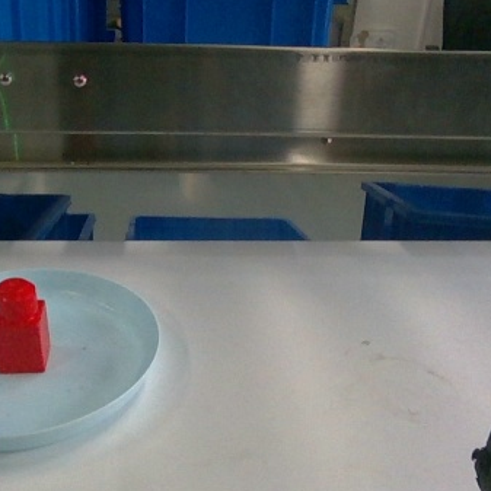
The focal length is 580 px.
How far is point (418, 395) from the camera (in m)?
0.38
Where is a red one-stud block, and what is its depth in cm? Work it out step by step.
Location: (18, 327)
Opposite edges: (19, 279), (19, 372)
Span in pixels = 372 - 279 = 93 px
Actual span ≈ 6.0 cm
Depth = focal length · actual span / span in pixels = 580 · 6.0 / 93 = 37.4 cm
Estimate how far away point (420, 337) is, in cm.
43.7
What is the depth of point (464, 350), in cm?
42.3
